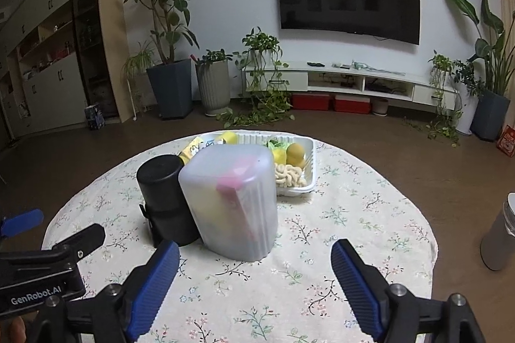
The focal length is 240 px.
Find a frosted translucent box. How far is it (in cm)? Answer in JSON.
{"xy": [233, 200], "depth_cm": 24.4}
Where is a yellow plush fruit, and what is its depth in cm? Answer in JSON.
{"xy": [295, 153], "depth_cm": 43.4}
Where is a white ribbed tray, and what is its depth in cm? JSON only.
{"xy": [309, 168], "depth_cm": 43.2}
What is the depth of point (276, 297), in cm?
25.2
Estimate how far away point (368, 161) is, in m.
1.320
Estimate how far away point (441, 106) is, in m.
1.550
